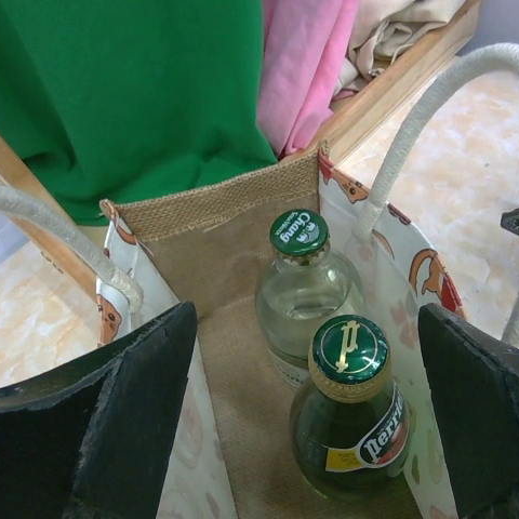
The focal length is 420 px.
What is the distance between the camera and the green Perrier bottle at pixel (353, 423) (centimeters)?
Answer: about 16.8 cm
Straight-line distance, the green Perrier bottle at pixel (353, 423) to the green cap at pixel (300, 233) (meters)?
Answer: about 0.083 m
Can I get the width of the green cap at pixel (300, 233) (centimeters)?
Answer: about 2.6 cm
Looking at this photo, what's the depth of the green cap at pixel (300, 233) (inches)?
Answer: about 7.5 in
